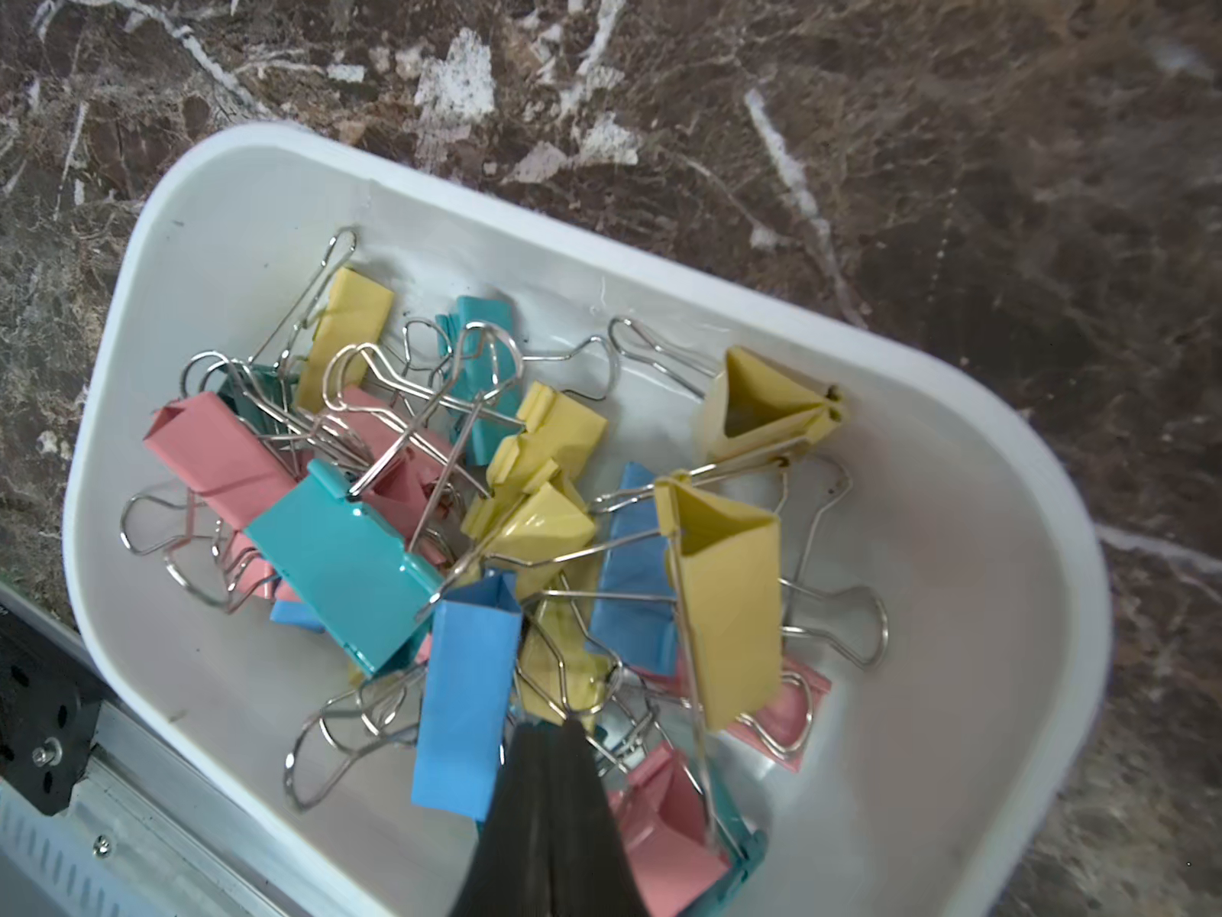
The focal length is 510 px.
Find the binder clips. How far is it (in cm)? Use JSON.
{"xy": [334, 563], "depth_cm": 13.0}
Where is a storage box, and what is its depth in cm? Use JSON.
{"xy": [224, 207], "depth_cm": 15.5}
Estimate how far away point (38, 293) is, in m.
0.264
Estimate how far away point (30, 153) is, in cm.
26.2
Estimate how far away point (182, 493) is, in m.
0.186
